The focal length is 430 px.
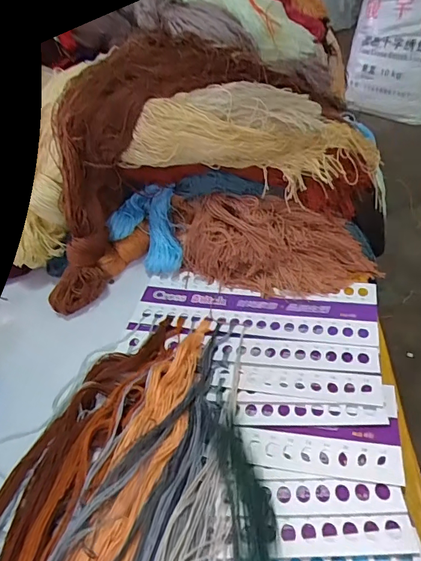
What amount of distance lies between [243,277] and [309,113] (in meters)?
0.175

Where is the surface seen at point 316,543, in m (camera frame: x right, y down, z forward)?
(0.069, 0.172, 0.281)

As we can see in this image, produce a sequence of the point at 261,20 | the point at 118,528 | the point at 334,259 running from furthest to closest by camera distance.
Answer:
1. the point at 261,20
2. the point at 334,259
3. the point at 118,528

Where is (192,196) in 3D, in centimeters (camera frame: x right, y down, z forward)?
(-2.0, -9.2, 46.8)

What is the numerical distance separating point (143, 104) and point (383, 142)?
1216 millimetres

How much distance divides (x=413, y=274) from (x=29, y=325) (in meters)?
1.003

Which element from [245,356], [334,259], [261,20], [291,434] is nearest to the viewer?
[291,434]

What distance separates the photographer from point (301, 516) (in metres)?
0.293

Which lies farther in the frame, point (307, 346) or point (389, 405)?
point (307, 346)

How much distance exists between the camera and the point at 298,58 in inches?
23.94

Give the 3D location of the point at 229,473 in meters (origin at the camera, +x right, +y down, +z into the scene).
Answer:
(0.014, 0.142, 0.317)

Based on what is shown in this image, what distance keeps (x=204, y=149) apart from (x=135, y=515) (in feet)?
1.041

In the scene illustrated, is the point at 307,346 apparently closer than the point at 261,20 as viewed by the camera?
Yes

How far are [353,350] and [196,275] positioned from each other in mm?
183

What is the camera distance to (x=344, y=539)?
0.281m

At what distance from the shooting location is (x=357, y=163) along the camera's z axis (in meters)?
0.452

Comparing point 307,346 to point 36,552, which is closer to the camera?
point 36,552

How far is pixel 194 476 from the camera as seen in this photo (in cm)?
31.3

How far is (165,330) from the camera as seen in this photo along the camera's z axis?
420 millimetres

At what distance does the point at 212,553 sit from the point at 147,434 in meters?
0.091

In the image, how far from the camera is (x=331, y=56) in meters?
0.743

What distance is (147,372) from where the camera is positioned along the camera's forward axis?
0.377m

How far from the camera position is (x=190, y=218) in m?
0.496
